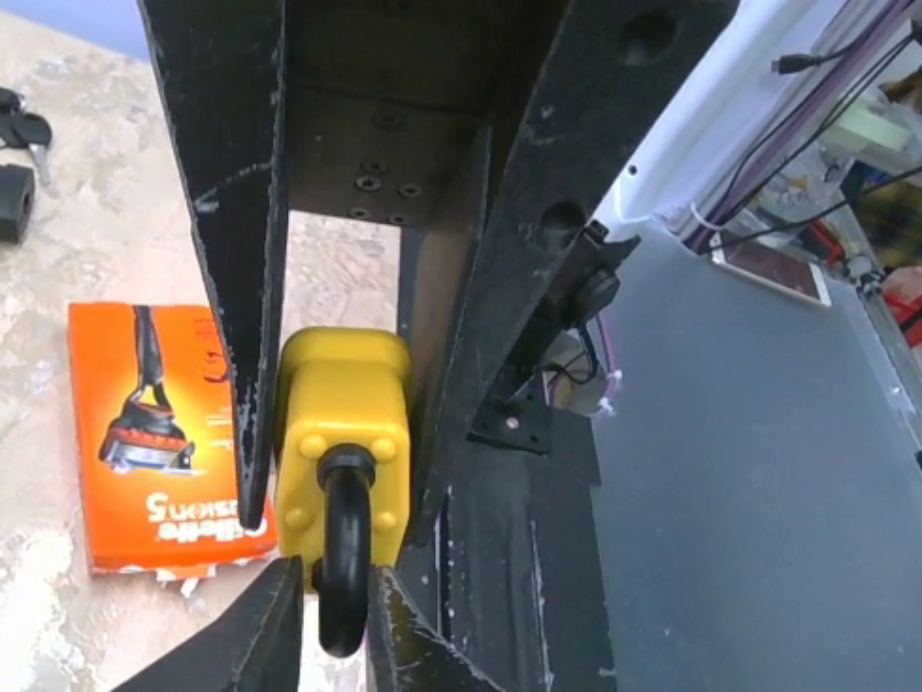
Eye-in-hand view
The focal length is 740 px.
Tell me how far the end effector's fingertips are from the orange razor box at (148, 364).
33.1cm
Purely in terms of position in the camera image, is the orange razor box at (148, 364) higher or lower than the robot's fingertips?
higher
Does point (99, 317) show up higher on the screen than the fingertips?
yes
